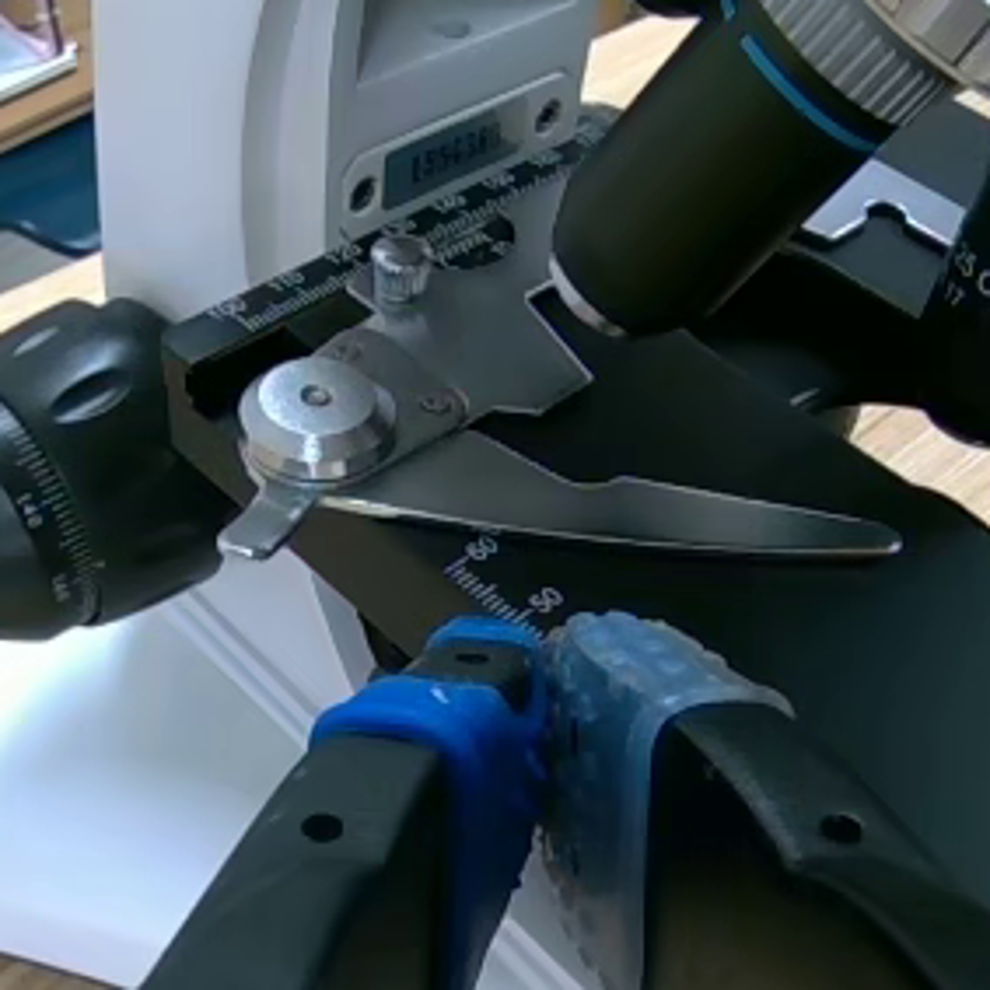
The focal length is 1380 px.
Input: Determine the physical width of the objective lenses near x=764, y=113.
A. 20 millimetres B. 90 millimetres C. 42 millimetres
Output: A
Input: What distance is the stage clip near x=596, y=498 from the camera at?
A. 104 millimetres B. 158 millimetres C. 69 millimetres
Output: B
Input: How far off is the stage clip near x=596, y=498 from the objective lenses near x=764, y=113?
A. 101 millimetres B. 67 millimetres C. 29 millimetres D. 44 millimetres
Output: D
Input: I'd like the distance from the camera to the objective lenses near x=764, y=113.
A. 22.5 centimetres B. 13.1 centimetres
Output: B
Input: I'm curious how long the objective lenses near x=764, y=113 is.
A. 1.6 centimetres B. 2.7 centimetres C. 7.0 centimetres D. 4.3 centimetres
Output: D
